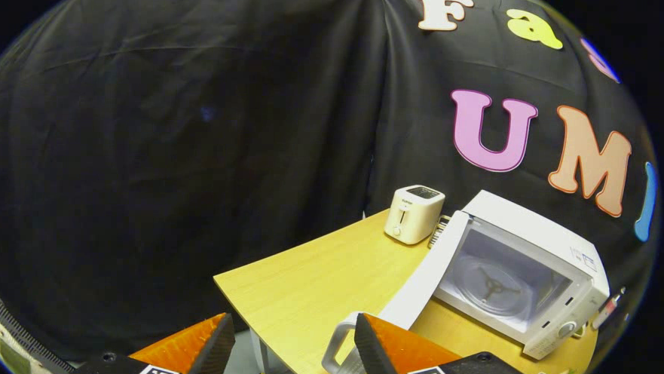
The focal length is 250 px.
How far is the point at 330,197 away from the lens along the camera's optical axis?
3.156 ft

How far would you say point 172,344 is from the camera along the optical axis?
2.77 inches

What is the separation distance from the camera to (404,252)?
26.32 inches

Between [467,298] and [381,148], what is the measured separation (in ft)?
2.436

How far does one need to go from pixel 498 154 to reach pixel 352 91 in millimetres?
592

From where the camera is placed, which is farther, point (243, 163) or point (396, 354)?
point (243, 163)

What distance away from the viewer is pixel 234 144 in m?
0.600

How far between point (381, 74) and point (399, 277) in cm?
86.2

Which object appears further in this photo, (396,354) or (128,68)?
(128,68)

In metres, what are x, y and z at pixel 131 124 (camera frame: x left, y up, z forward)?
(0.443, 0.183, 0.392)

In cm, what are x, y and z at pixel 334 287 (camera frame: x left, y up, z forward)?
(-1.0, -24.8, 48.5)

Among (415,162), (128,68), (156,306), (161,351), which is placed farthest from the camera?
(415,162)

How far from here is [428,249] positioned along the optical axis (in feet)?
2.319

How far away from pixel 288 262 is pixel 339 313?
0.652 feet

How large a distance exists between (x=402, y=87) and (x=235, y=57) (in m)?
0.657

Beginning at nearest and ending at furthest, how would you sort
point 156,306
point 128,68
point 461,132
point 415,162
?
point 128,68, point 156,306, point 461,132, point 415,162

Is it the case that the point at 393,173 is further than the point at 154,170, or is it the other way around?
the point at 393,173

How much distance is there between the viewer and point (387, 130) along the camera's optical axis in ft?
3.139

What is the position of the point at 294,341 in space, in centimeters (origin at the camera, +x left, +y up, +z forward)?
(5.5, -29.6, 32.5)

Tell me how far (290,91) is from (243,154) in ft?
0.855

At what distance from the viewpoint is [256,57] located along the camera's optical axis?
0.559 metres

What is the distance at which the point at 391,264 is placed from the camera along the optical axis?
605 millimetres

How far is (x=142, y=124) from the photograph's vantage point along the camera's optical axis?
41.1cm
